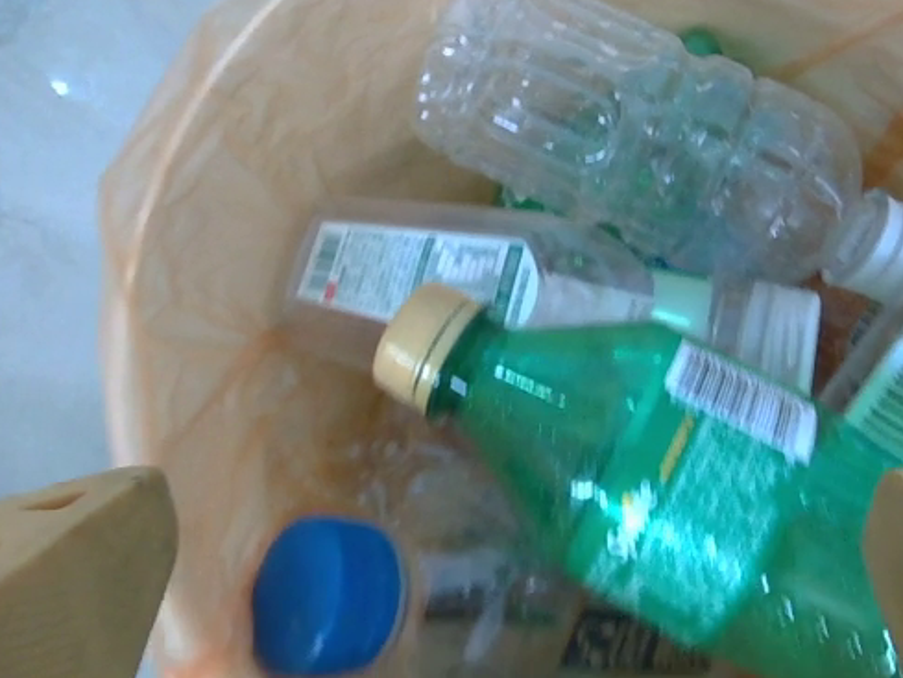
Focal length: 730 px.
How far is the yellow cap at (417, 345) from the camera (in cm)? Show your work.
Real span ≈ 2.9 cm
Edges: (391, 394), (449, 289)
Span in pixels = √((449 − 391)² + (394 − 289)²) = 120 px
Distance from the camera = focal length × real span / span in pixels = 730 × 2.9 / 120 = 17.6 cm
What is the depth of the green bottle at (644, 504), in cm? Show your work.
Real span ≈ 5.5 cm
Edges: (598, 593), (721, 357)
Span in pixels = √((721 − 598)² + (593 − 357)²) = 266 px
Distance from the camera = focal length × real span / span in pixels = 730 × 5.5 / 266 = 15.1 cm
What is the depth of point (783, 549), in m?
0.135
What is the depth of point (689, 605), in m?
0.140
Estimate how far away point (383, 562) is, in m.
0.158
